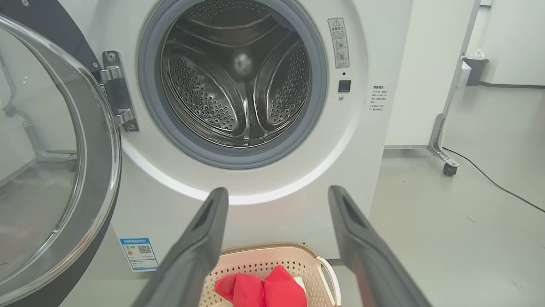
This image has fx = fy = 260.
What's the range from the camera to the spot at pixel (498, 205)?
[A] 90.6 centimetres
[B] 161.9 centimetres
A
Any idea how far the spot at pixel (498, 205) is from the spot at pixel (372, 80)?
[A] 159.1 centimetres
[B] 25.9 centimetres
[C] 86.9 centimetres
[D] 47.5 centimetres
C
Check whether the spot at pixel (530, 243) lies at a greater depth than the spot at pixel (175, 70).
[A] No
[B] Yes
B
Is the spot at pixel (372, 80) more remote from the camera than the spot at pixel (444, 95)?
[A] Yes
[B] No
B
